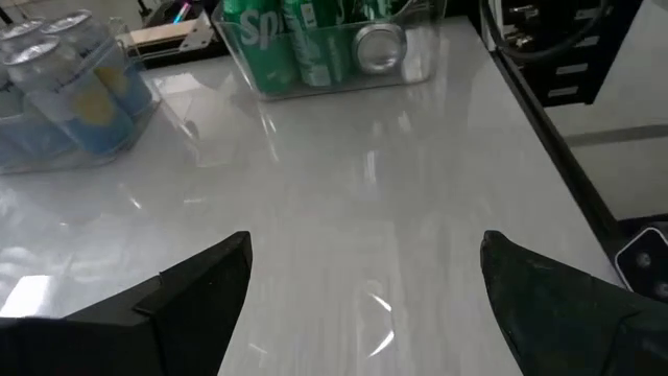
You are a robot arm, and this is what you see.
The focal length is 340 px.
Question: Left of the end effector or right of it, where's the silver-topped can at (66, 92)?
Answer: Left

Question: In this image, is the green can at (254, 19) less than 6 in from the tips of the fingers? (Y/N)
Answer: N

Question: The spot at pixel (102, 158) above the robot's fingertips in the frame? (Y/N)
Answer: Y

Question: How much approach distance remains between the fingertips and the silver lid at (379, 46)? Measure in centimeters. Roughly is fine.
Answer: Around 30 cm

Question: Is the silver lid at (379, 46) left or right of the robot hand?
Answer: Right

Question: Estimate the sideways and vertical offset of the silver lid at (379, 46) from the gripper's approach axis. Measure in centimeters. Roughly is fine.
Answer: 3 cm right, 8 cm up

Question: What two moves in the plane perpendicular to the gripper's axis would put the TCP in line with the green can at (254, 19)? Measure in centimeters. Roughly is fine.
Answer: 10 cm left, 10 cm up

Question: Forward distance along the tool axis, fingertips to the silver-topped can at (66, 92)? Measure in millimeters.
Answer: Around 266 mm

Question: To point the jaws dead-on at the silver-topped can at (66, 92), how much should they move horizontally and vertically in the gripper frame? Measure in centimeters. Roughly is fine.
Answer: 29 cm left, 3 cm up

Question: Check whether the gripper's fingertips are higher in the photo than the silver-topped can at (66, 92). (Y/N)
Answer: N

